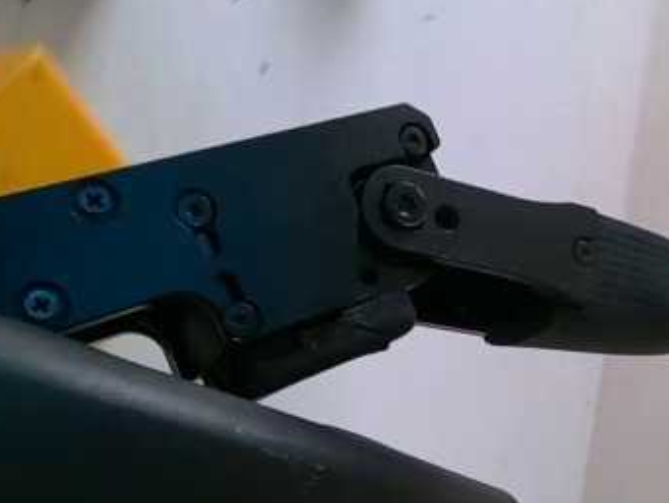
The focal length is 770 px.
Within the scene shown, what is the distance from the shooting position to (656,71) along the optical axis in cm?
76.8

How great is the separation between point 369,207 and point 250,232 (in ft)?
0.046

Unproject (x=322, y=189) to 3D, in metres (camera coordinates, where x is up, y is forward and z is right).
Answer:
(0.007, 0.090, -0.001)

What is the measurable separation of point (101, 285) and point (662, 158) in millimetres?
748

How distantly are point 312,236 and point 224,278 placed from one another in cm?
1.1

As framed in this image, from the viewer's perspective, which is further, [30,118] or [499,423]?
[499,423]

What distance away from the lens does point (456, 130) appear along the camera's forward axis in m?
0.411

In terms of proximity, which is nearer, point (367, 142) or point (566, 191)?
point (367, 142)

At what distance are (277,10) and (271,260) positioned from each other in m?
0.224

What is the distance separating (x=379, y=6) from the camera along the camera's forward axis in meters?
0.347

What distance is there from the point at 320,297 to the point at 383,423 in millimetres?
297

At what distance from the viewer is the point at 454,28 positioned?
0.405m

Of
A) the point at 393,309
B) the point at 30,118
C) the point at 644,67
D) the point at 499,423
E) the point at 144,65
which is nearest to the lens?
the point at 393,309

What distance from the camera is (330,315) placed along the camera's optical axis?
87 mm

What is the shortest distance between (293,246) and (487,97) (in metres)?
0.380

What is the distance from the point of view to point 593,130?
61.8 cm

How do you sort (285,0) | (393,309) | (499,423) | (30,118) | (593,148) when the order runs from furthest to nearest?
(593,148), (499,423), (285,0), (30,118), (393,309)

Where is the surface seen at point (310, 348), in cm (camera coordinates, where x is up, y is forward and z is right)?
(-1.1, 8.7, -0.2)

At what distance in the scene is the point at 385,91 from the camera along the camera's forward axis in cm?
35.3

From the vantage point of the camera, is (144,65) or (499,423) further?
(499,423)

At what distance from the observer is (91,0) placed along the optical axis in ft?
0.747

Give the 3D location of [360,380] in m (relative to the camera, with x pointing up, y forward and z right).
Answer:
(-0.059, 0.355, 0.012)

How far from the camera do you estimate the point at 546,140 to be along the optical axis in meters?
0.528
